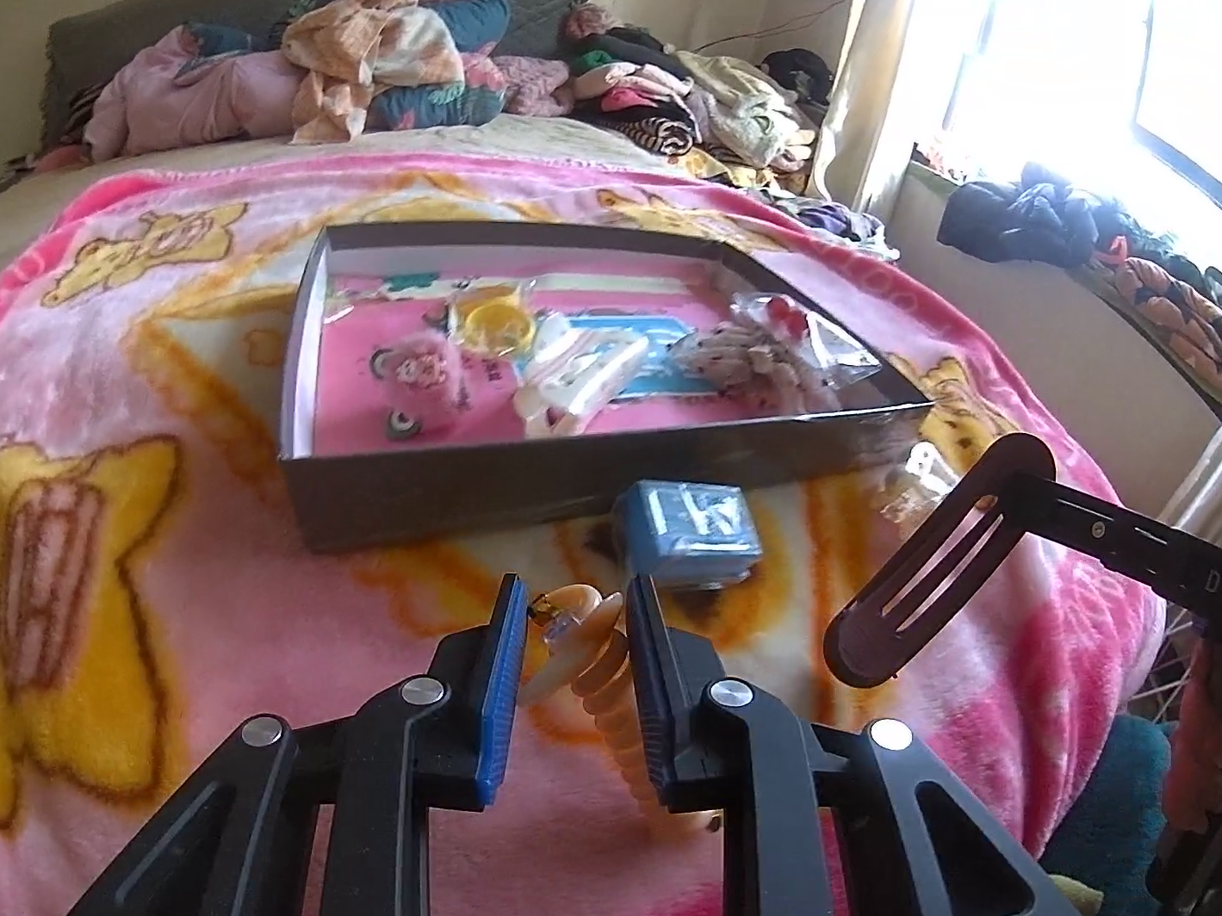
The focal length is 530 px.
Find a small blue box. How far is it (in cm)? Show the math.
Pixel: (691, 535)
Edges: (688, 483), (688, 587)
Span in pixels = 587 - 483 = 104 px
True span ≈ 3.4 cm
Depth = focal length · true span / span in pixels = 530 · 3.4 / 104 = 17.3 cm
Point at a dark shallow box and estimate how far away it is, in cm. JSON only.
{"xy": [370, 497], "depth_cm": 14.7}
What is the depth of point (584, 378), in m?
0.206
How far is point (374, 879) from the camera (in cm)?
4.3
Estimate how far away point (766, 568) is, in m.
0.193
